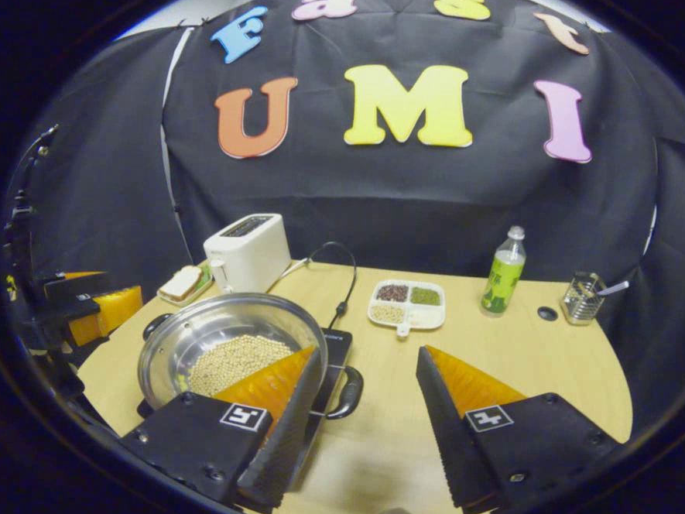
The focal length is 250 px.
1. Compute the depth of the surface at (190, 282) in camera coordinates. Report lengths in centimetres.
About 53.5 centimetres.
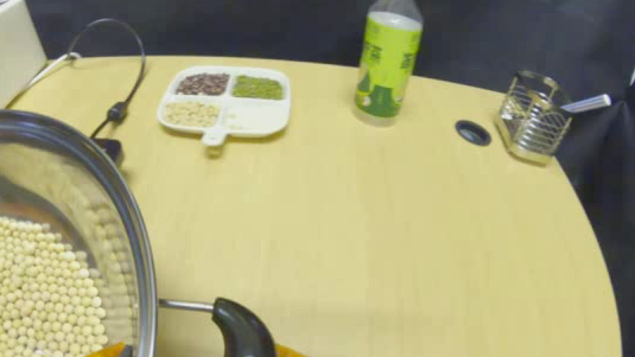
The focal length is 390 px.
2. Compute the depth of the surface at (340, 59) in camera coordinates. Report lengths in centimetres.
About 71.6 centimetres.
